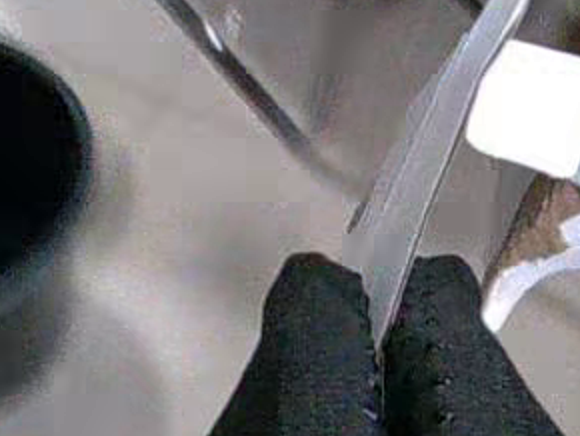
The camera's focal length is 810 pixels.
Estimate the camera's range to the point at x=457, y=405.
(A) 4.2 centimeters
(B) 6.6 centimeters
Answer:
B
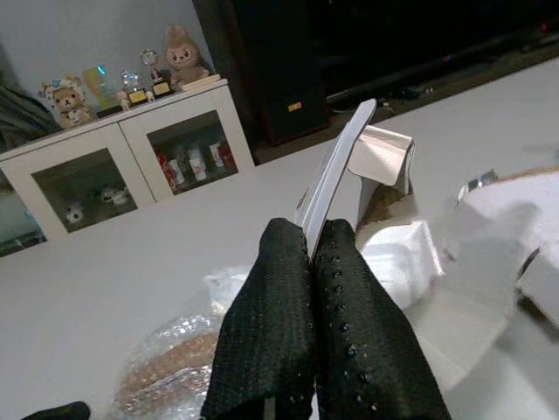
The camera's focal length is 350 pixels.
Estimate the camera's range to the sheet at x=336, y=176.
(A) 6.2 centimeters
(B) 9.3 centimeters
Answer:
B
